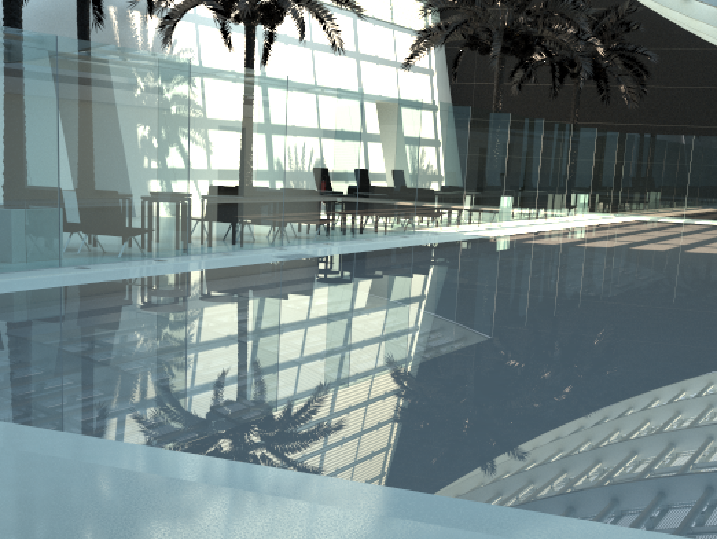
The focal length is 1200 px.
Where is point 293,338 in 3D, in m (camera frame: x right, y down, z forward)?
(-0.55, 0.58, 10.15)

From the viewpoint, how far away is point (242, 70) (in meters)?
18.3

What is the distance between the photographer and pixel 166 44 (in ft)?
90.1

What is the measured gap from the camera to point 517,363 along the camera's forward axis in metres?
9.43

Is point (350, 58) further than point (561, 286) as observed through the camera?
Yes

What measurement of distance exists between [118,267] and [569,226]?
19.6 meters

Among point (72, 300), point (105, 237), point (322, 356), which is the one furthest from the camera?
point (105, 237)

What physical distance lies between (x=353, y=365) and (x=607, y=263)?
12.1 meters

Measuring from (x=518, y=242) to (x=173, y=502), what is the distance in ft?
66.3

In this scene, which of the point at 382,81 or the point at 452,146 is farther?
the point at 382,81

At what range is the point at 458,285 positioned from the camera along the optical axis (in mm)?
15416

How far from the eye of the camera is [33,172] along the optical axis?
46.5ft

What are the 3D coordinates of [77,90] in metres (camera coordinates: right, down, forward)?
(-3.35, -2.09, 14.85)

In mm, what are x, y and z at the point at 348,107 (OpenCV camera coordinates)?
(-185, -2740, 21686)

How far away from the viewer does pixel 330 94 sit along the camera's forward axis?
827 inches

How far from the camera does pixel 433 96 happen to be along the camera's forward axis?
143 ft

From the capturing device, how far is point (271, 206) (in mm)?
19411

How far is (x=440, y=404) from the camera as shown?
300 inches

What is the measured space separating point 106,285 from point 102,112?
9.18 feet

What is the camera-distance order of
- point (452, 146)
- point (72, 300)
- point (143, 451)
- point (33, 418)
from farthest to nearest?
point (452, 146), point (72, 300), point (33, 418), point (143, 451)

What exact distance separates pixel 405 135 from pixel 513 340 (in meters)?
13.8

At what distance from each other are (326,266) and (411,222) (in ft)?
25.4

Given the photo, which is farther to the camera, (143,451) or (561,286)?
(561,286)
